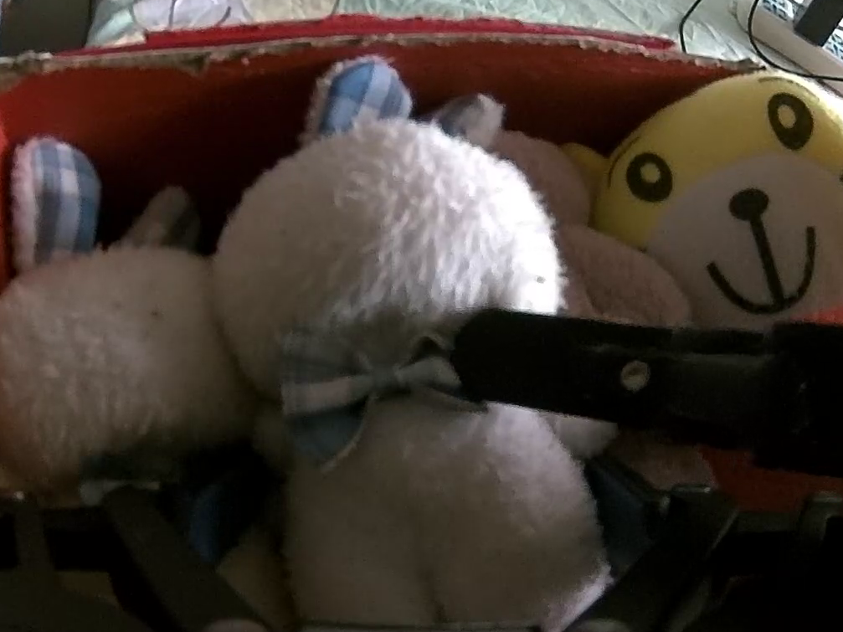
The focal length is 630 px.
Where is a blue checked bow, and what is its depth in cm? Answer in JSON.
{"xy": [329, 382], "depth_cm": 11.4}
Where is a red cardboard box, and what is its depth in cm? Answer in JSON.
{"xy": [199, 110], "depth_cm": 16.9}
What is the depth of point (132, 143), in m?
0.17
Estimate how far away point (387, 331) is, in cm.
11.2
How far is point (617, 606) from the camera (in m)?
0.07
